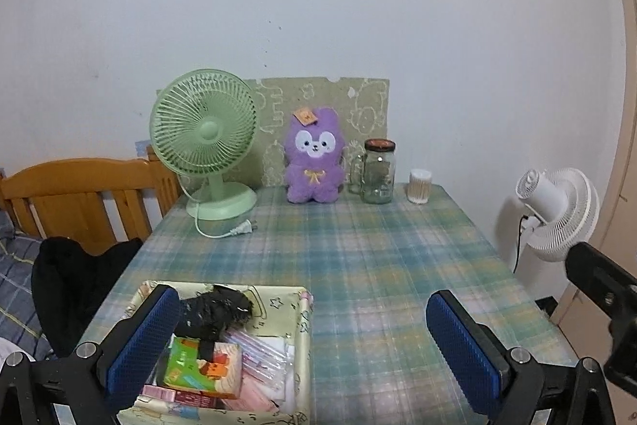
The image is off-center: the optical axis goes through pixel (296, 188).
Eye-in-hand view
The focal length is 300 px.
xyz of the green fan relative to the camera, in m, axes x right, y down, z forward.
[-0.172, -0.113, 0.516]
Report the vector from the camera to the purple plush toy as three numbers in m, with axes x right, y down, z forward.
[0.029, -0.084, 0.659]
